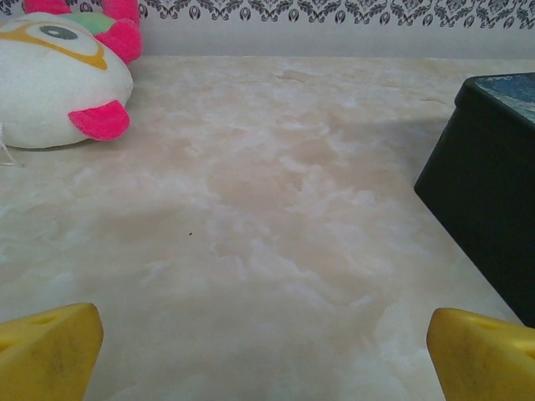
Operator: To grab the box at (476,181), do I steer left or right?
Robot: right
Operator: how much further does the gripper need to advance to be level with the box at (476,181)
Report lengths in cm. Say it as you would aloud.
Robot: eleven centimetres
